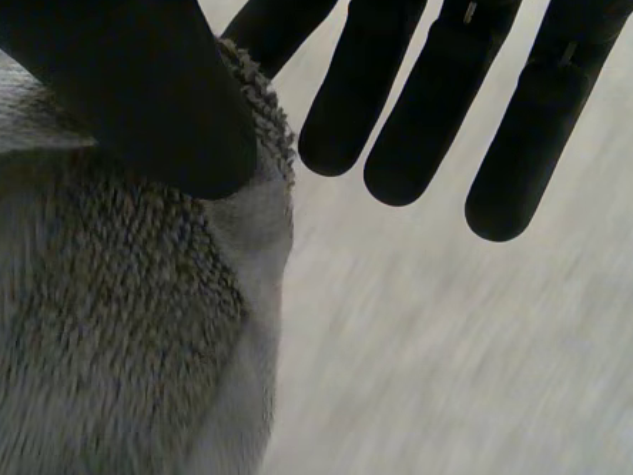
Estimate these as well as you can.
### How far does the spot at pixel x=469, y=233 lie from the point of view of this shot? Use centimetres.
52.9 cm

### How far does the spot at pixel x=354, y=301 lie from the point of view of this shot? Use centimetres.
52.3 cm

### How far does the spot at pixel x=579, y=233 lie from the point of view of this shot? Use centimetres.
54.1 cm

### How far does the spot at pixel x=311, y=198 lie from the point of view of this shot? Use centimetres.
52.7 cm

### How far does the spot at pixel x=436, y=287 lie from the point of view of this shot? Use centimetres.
52.5 cm

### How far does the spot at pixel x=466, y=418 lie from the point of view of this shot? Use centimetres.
51.7 cm

